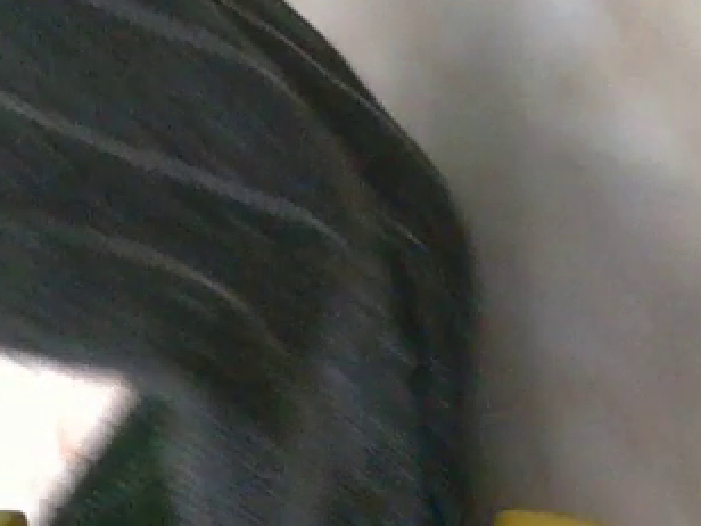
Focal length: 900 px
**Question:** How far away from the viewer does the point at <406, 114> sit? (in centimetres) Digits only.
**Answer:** 12.6

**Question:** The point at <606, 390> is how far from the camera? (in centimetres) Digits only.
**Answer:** 10.8

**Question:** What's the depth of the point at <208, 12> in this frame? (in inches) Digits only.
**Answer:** 3.3

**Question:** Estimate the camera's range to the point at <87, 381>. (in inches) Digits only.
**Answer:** 8.4

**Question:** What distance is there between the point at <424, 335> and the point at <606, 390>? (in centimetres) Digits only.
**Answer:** 2.2

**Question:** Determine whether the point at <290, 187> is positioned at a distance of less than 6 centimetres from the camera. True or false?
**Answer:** False

